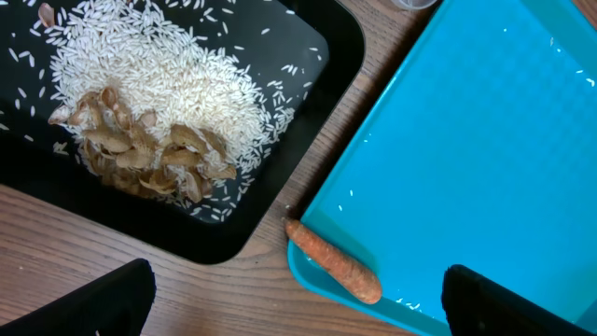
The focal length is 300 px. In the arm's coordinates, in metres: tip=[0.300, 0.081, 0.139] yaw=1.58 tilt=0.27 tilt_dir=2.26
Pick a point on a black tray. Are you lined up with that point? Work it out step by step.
Black tray: pixel (42, 173)
Going straight down, the gripper lands at: (258, 159)
Error right in the image ≈ -0.141 m
Error up in the image ≈ -0.001 m
Image right, in the arm's axes = (cos(yaw), sin(yaw)) = (cos(1.58), sin(1.58)) = (-0.009, 1.000)
Image up, in the arm's axes = (-sin(yaw), cos(yaw)) = (-1.000, -0.009)
Move = error right × image right + error up × image up = -0.141 × (-0.009, 1.000) + (-0.001) × (-1.000, -0.009) = (0.002, -0.141) m
Goal = tip + move = (0.300, 0.081) + (0.002, -0.141) = (0.302, -0.060) m
Distance to move = √(0.002² + (-0.141)²) = 0.141 m
Lined up (within 0.02 m)? 0.141 ≥ 0.02, so no
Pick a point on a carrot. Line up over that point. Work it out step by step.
Carrot: pixel (345, 269)
Going straight down, the gripper lands at: (258, 159)
Error right in the image ≈ 0.065 m
Error up in the image ≈ -0.087 m
Image right, in the arm's axes = (cos(yaw), sin(yaw)) = (cos(1.58), sin(1.58)) = (-0.009, 1.000)
Image up, in the arm's axes = (-sin(yaw), cos(yaw)) = (-1.000, -0.009)
Move = error right × image right + error up × image up = 0.065 × (-0.009, 1.000) + (-0.087) × (-1.000, -0.009) = (0.086, 0.066) m
Goal = tip + move = (0.300, 0.081) + (0.086, 0.066) = (0.386, 0.147) m
Distance to move = √(0.086² + 0.066²) = 0.108 m
Lined up to begin with (within 0.02 m)? 0.108 ≥ 0.02, so no
